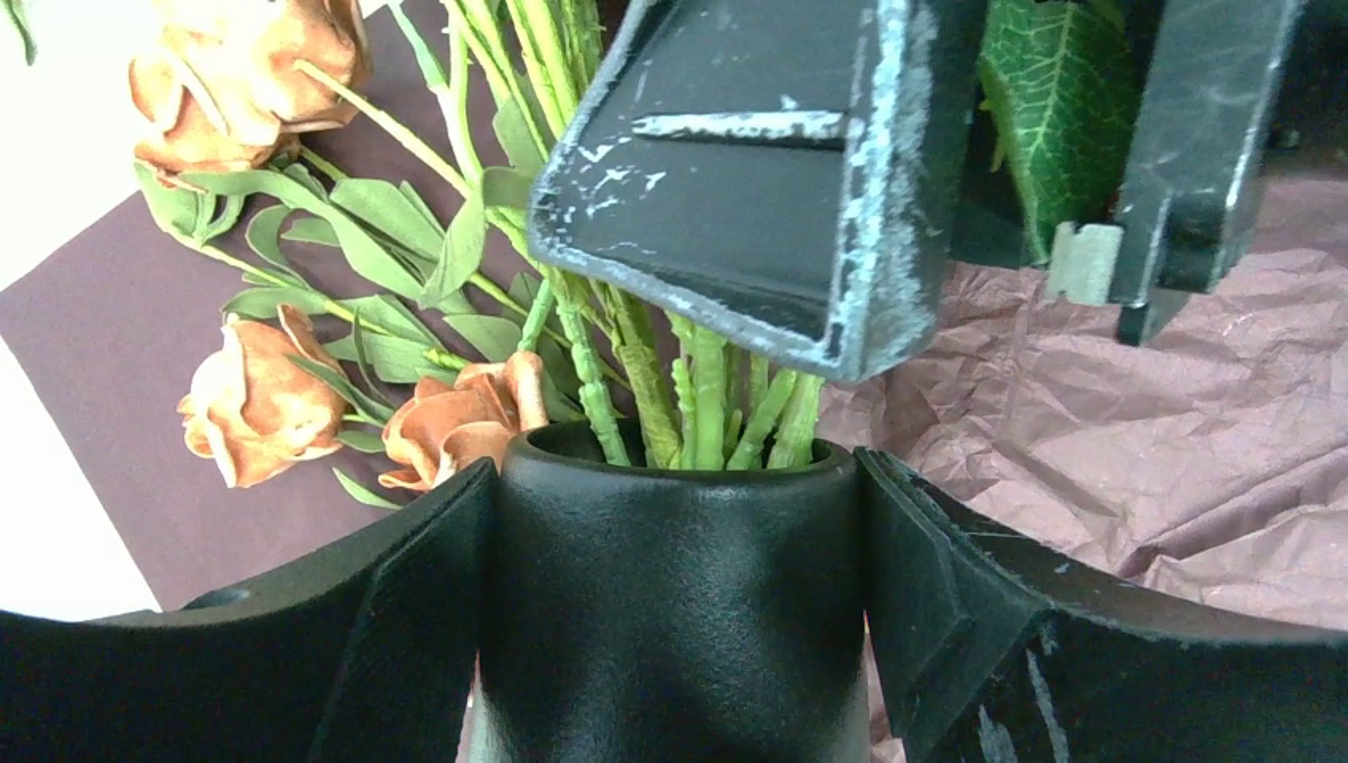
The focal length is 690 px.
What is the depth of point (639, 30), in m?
0.101
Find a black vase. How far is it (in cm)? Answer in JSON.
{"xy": [671, 652], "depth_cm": 10.1}
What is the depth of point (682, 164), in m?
0.102
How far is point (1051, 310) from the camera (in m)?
0.194
